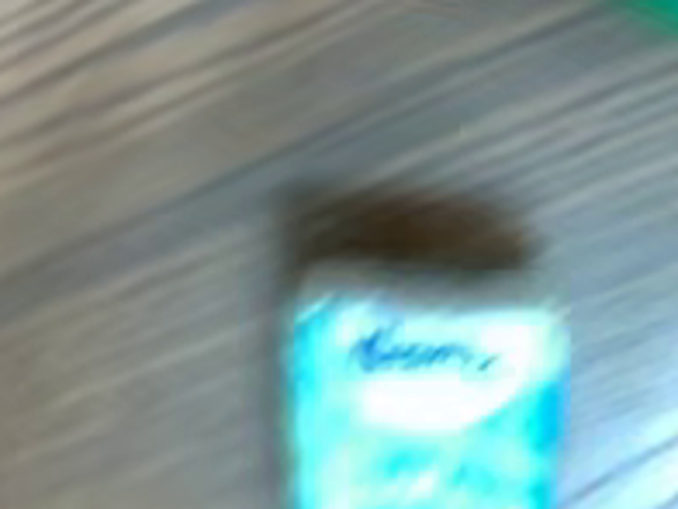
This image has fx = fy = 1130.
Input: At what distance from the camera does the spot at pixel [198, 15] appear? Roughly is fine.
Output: 22 cm
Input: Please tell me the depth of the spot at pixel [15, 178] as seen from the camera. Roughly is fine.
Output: 24 cm
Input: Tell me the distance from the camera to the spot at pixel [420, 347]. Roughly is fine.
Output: 22 cm
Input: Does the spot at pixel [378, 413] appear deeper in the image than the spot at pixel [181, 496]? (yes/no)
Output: no
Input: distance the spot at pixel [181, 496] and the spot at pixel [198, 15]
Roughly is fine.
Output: 11 cm
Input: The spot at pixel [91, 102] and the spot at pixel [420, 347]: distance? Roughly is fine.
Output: 8 cm
